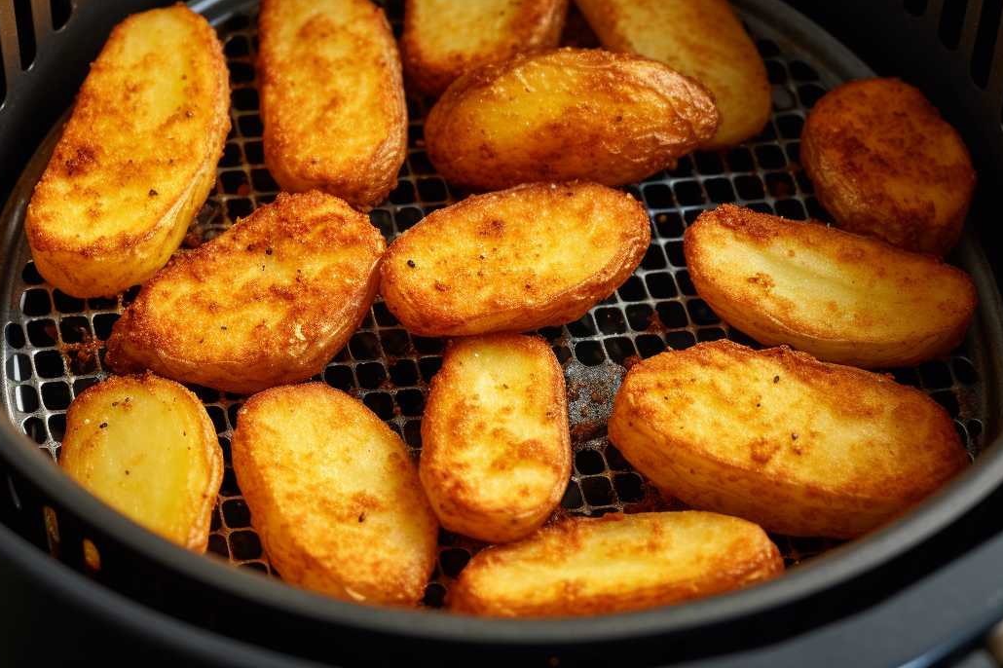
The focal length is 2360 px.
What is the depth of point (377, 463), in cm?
48.1
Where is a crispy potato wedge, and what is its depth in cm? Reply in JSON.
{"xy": [782, 437], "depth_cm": 48.0}
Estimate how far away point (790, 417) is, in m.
0.484
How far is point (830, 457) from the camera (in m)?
0.479
